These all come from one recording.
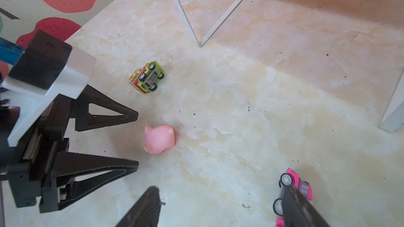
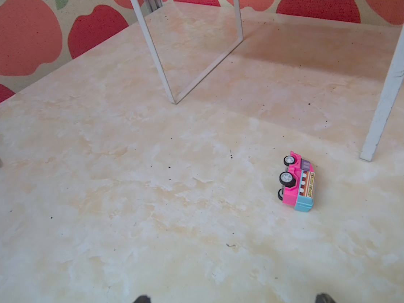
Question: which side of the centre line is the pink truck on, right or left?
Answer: Right

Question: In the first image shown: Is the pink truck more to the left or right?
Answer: Right

